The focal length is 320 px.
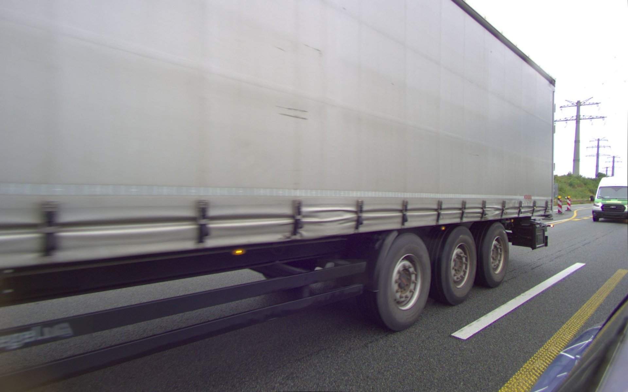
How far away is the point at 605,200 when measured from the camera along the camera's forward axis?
18.7m

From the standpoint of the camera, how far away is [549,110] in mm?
6811

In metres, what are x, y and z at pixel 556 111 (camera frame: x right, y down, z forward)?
(5.38, -1.69, 7.08)

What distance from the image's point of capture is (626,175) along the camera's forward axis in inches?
773

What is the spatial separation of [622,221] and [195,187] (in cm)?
2417

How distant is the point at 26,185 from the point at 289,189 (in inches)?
55.7

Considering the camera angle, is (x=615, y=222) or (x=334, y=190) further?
(x=615, y=222)

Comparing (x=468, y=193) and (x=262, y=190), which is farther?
(x=468, y=193)

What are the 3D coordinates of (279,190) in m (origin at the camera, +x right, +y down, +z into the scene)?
(-0.22, -0.01, 2.27)

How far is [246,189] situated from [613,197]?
961 inches

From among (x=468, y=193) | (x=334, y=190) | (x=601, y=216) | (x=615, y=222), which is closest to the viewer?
(x=334, y=190)

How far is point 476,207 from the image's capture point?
4.52m

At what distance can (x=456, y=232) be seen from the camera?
427cm

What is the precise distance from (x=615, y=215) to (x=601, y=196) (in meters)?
1.48

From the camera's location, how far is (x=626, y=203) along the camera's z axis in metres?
17.9

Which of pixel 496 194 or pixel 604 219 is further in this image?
pixel 604 219

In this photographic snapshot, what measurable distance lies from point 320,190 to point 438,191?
192cm

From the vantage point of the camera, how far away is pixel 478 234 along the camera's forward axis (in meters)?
4.96

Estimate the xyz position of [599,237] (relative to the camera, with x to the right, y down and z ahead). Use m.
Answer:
(10.01, 1.50, 11.24)

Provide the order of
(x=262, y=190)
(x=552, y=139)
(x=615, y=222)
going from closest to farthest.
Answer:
(x=262, y=190)
(x=552, y=139)
(x=615, y=222)

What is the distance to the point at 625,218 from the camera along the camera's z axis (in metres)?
20.4

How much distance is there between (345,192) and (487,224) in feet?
10.3

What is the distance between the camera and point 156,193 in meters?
1.81
